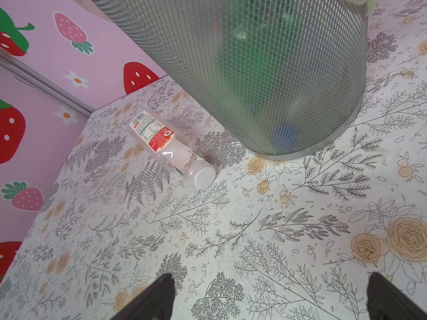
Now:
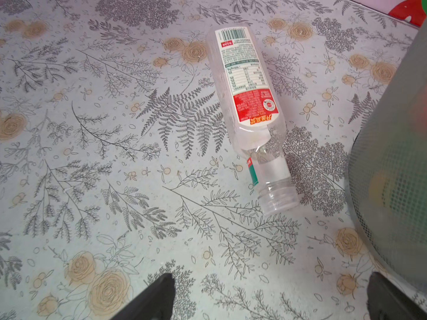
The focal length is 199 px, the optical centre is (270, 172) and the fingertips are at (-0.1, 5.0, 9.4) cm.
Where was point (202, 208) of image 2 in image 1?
[171, 217]
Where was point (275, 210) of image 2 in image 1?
[196, 178]
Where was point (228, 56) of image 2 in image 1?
[139, 129]
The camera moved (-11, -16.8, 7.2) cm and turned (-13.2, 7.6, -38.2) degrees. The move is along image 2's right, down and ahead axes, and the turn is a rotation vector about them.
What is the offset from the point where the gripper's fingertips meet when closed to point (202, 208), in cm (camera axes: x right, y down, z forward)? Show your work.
Same point in image 1: (171, 217)
Lens distortion: small
Corrected for the turn = (171, 217) rotated by (13.2, -7.6, 38.2) degrees = (143, 89)
Shift in y = 89 - 208 = -119 px
Pixels from centre = 89 - 172 = -83 px
Depth = (focal length × move down - pixels from centre × move ahead) / shift = (199 × (-16.8) - (-83) × 7.2) / (-119) = (-3343.2 - (-597.6)) / (-119) = -2745.6 / (-119) = 23.1 cm
Right of the camera ≈ -7.9 cm
Down from the camera ≈ 4.0 cm
Offset = (right, down, depth) - fingertips = (-7.9, 4.0, 23.1) - (-0.1, 5.0, 9.4) = (-7.8, -1.0, 13.7) cm
Between the fingers? no
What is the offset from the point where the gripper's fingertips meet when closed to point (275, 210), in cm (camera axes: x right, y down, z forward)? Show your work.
Same point in image 1: (196, 178)
Lens distortion: small
Corrected for the turn = (196, 178) rotated by (13.2, -7.6, 38.2) degrees = (191, 72)
Shift in y = 72 - 210 = -138 px
Pixels from centre = 72 - 172 = -100 px
Depth = (focal length × move down - pixels from centre × move ahead) / shift = (199 × (-16.8) - (-100) × 7.2) / (-138) = (-3343.2 - (-720)) / (-138) = -2623.2 / (-138) = 19.0 cm
Right of the camera = (x - centre x) × depth / focal length = (275 - 270) × 19.0 / 199 = 0.5 cm
Down from the camera = (y - centre y) × depth / focal length = (210 - 172) × 19.0 / 199 = 3.6 cm
Offset = (right, down, depth) - fingertips = (0.5, 3.6, 19.0) - (-0.1, 5.0, 9.4) = (0.6, -1.4, 9.6) cm
Between the fingers? no
